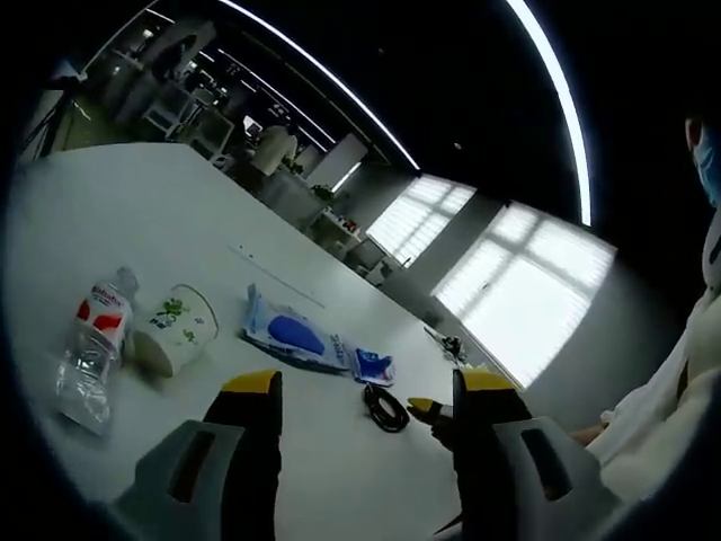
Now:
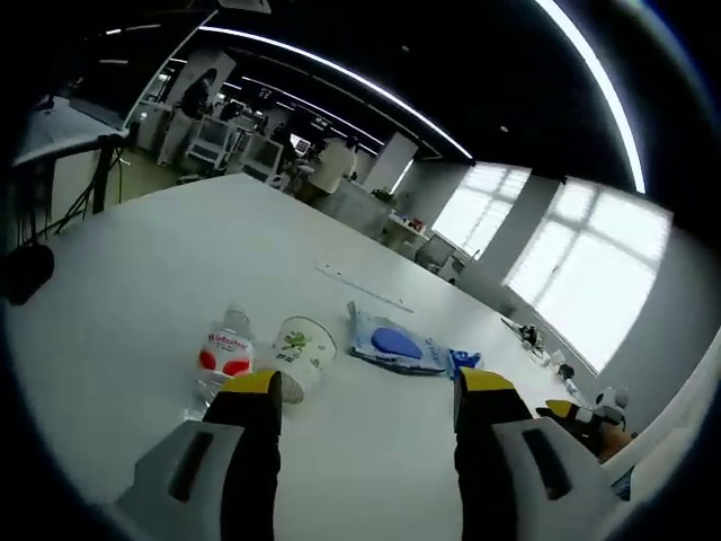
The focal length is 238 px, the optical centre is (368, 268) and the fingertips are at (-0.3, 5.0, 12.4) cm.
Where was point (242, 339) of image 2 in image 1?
[121, 297]
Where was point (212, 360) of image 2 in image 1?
[87, 311]
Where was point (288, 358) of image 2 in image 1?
[160, 325]
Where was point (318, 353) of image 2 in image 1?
[194, 326]
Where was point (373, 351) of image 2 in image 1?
[268, 338]
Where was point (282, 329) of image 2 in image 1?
[166, 297]
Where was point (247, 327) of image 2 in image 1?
[134, 291]
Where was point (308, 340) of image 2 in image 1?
[185, 310]
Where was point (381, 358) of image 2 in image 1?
[275, 347]
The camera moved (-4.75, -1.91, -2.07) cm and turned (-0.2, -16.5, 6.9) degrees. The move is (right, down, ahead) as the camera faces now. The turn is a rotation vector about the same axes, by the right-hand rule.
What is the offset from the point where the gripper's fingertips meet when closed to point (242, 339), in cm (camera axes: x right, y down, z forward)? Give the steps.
In image 1: (121, 297)
Lens distortion: too large to triangulate
Depth: about 18.9 cm
Right of the camera: about -11.5 cm
Down from the camera: about 6.5 cm
Offset = (right, down, depth) - fingertips = (-11.5, 6.5, 18.9) - (-0.3, 5.0, 12.4) = (-11.2, 1.5, 6.5) cm
Would closing now pinch that exact spot? no
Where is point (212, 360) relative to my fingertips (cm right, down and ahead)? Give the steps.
In image 1: (87, 311)
Lens distortion: too large to triangulate
Depth: about 15.1 cm
Right of the camera: about -12.5 cm
Down from the camera: about 7.4 cm
Offset = (right, down, depth) - fingertips = (-12.5, 7.4, 15.1) - (-0.3, 5.0, 12.4) = (-12.2, 2.4, 2.7) cm
Would closing now pinch that exact spot? no
